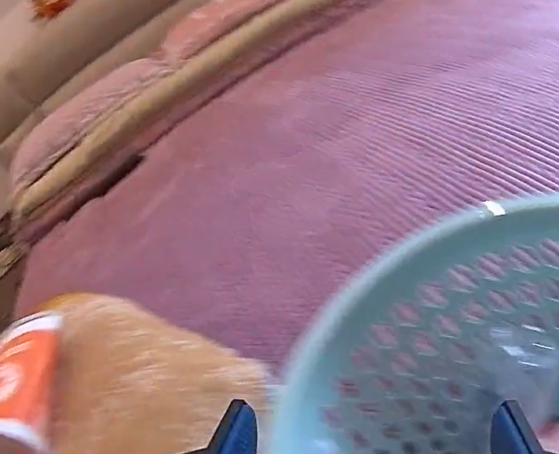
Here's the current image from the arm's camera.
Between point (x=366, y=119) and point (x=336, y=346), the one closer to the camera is point (x=336, y=346).
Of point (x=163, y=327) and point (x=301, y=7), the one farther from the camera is point (x=301, y=7).
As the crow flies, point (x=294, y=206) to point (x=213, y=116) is 73.4 centimeters.
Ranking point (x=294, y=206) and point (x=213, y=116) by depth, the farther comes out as point (x=213, y=116).
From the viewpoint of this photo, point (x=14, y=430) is 26.2 centimeters away.
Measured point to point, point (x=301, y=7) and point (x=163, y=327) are 148.5 centimeters apart.
